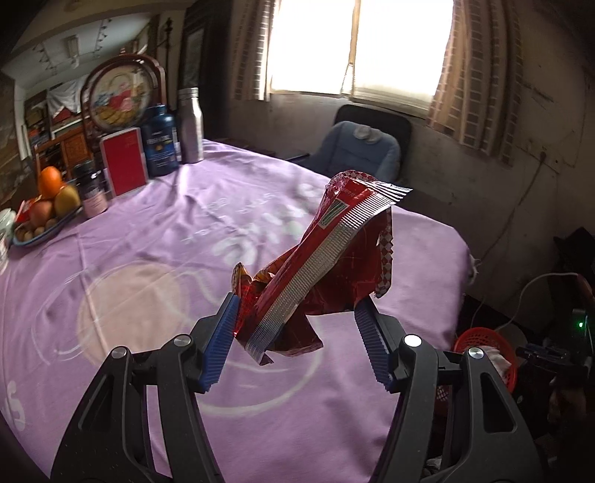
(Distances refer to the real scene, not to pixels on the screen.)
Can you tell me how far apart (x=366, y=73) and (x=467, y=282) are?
1.066 metres

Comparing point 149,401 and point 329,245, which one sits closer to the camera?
point 329,245

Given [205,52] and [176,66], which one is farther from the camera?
[176,66]

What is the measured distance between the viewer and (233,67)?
1064mm

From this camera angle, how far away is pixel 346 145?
103.0cm

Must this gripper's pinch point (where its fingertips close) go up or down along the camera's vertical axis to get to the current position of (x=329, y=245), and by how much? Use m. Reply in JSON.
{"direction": "up", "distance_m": 0.032}

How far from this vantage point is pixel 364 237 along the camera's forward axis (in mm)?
96

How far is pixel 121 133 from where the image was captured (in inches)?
13.79

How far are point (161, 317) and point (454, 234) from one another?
45.5 cm

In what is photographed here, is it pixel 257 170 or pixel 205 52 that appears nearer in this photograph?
pixel 257 170

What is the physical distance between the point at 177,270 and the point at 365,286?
0.236 metres

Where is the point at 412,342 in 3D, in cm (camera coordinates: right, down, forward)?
(4.2, 3.8, 7.0)

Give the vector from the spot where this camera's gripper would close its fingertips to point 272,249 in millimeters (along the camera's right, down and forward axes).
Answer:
(-33, -20, 165)

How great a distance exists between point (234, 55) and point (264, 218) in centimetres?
131.0

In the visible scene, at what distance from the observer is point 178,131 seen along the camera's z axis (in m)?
0.510

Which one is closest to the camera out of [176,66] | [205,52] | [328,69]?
[328,69]

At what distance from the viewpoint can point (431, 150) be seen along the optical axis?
2.897 ft

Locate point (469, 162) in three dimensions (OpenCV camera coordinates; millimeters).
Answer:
(778, -341, 780)

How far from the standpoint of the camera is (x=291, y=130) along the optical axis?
4.416ft

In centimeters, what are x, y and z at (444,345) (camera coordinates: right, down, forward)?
(14.7, 10.8, 17.8)

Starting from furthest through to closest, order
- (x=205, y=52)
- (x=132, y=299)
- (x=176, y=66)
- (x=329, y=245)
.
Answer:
(x=176, y=66) > (x=205, y=52) > (x=132, y=299) > (x=329, y=245)

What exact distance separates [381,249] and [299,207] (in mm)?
296

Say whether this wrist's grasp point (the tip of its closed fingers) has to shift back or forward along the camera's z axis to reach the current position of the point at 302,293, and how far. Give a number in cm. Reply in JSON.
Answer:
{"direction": "back", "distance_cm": 4.3}

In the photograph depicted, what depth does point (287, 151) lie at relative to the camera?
144.2cm

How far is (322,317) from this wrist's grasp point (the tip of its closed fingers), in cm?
10.1

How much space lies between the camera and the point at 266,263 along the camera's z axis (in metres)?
0.274

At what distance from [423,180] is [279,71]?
105.3 cm
